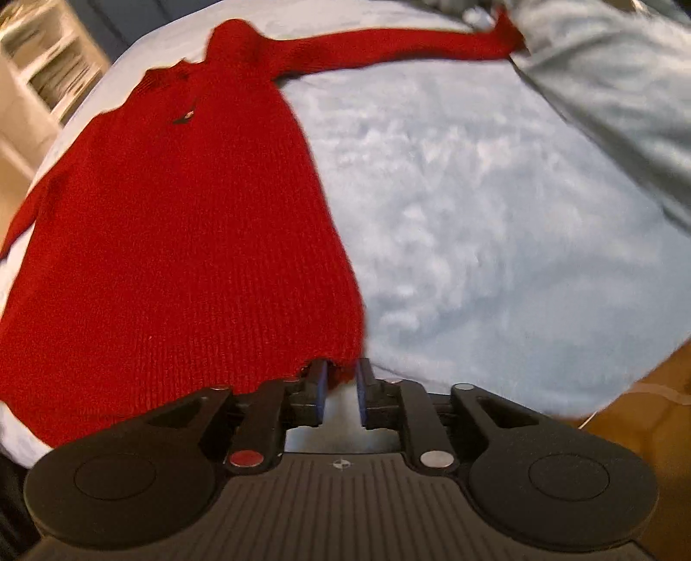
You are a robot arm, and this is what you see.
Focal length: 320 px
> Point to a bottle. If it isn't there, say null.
null
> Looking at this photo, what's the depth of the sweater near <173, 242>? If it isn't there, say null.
Roughly 22.5 centimeters
